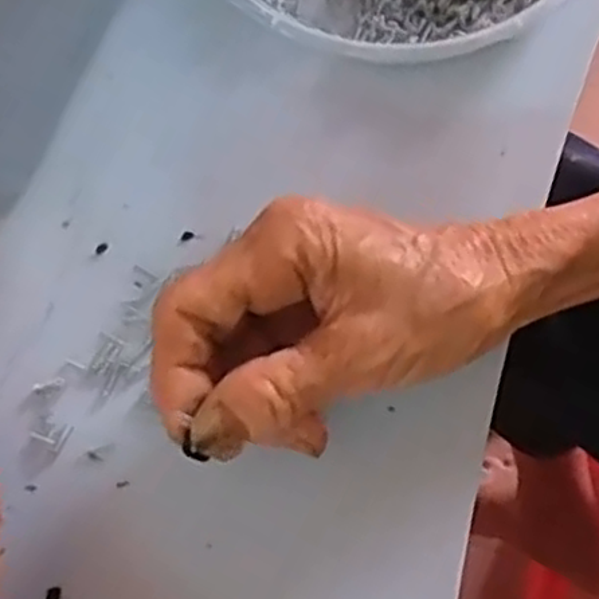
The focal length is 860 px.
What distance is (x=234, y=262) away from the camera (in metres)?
0.270

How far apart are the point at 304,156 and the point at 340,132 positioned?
0.061ft

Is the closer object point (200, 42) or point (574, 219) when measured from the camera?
point (574, 219)

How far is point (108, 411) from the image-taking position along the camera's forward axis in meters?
0.332

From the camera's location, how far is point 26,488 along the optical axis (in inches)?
12.95

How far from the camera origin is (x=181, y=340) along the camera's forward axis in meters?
0.270

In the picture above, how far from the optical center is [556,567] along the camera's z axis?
0.752 m

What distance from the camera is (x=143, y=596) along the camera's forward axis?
31.7cm

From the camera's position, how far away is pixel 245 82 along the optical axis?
362mm

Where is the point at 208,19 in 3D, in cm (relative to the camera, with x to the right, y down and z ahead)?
(-3.7, -11.6, 35.4)

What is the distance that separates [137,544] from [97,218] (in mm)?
124

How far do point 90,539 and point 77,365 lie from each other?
0.061m

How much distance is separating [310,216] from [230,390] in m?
0.058

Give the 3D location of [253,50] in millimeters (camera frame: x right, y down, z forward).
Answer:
(-19, -105, 358)

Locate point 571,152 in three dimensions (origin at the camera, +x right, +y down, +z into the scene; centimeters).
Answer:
(16.0, -8.7, 48.3)

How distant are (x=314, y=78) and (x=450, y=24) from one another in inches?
2.43

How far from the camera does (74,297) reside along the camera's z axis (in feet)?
1.139

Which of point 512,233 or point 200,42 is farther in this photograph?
point 200,42

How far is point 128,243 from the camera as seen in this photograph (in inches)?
13.82
